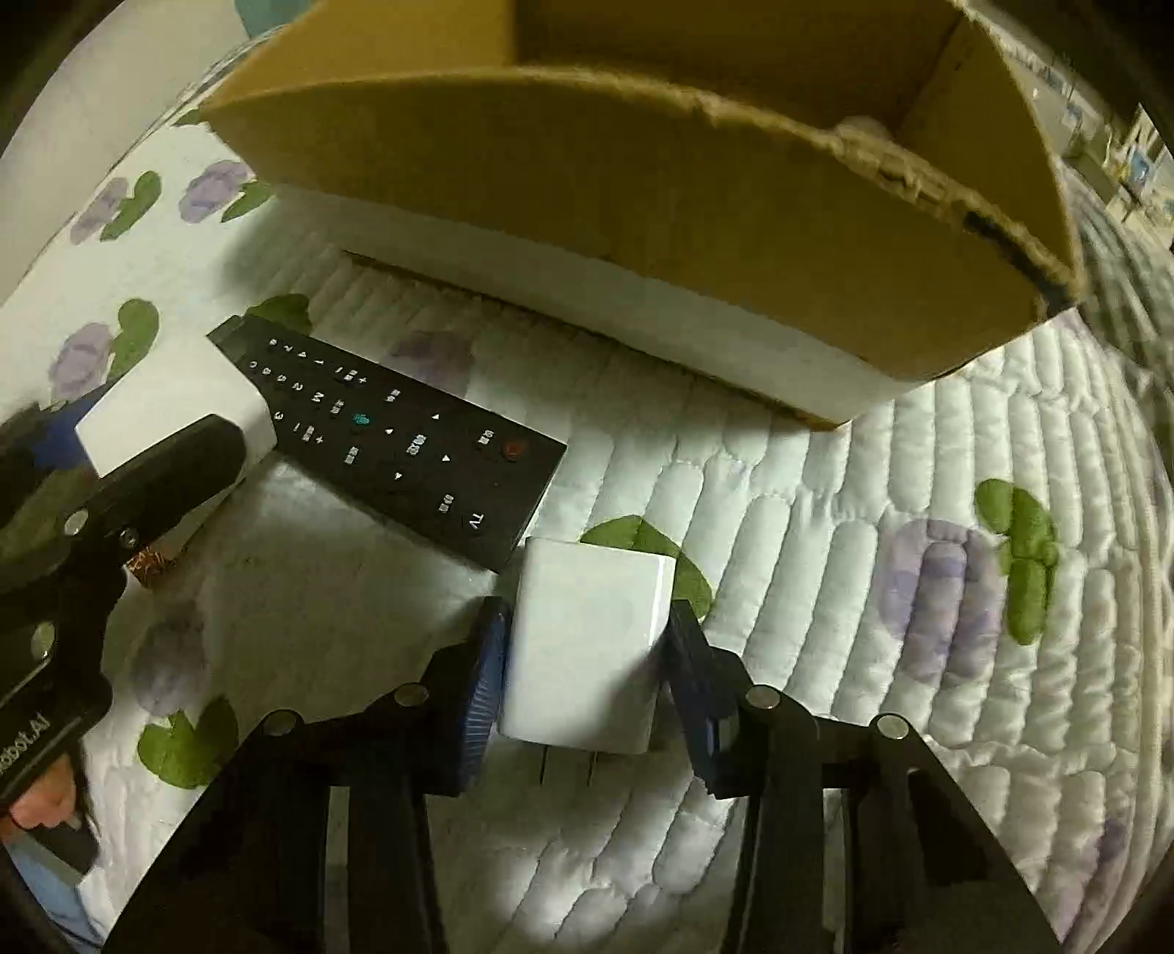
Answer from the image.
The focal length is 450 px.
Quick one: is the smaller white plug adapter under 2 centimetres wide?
no
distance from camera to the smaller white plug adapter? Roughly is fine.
about 10 centimetres
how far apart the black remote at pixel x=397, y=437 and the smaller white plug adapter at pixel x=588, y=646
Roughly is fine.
about 8 centimetres
